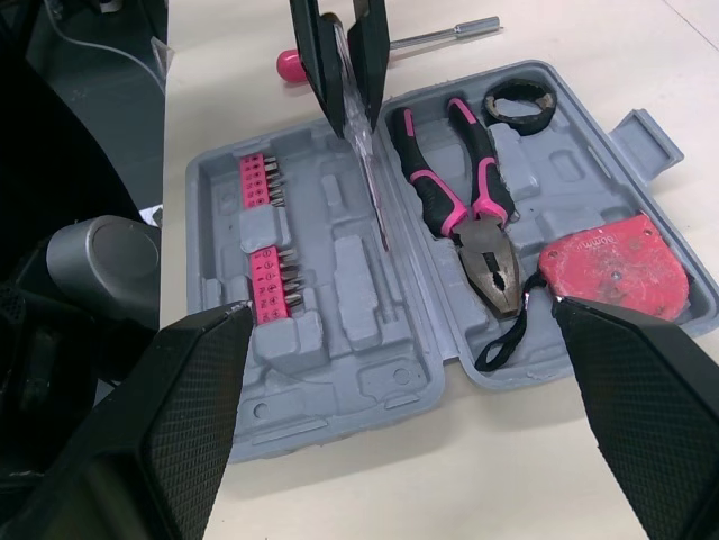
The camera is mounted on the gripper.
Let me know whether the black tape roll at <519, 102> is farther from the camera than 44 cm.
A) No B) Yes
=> A) No
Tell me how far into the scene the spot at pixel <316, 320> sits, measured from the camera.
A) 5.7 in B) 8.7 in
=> B) 8.7 in
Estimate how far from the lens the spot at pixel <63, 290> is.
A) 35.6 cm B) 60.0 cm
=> A) 35.6 cm
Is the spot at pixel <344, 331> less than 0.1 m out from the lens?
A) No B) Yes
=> A) No
